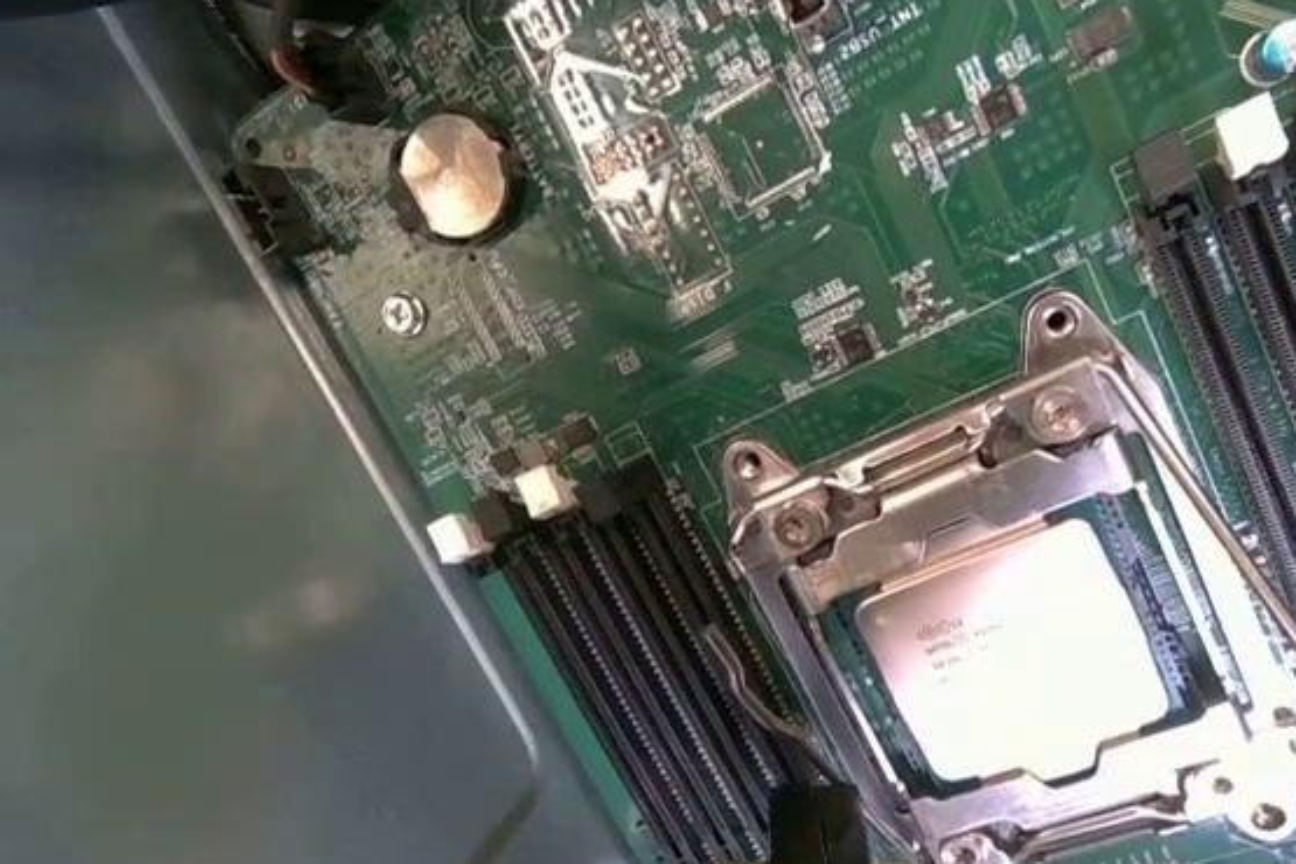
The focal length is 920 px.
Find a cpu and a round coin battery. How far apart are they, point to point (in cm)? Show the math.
Cpu: pixel (1014, 648), depth ≈ 15.3 cm
Round coin battery: pixel (454, 176), depth ≈ 15.4 cm
Gap across the image ≈ 12.3 cm
Depth gap = 15.4 − 15.3 = 0.1 cm
Straight-line distance = √(gap across the image² + depth gap²) = √(12.3² + 0.1²) = 12.3 cm
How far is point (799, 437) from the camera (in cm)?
15.9
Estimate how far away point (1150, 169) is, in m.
0.117
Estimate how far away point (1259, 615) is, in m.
0.147
